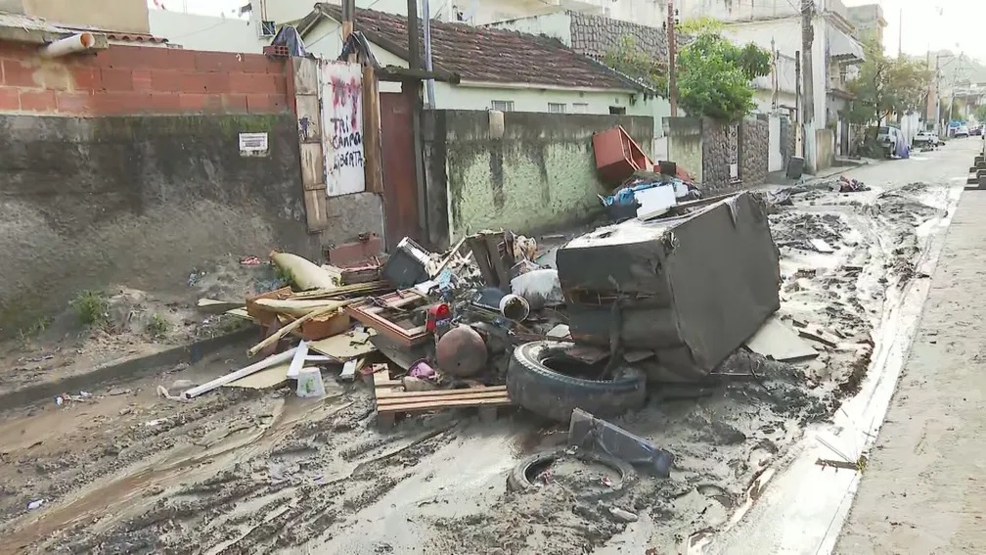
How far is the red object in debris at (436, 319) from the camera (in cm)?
646.5
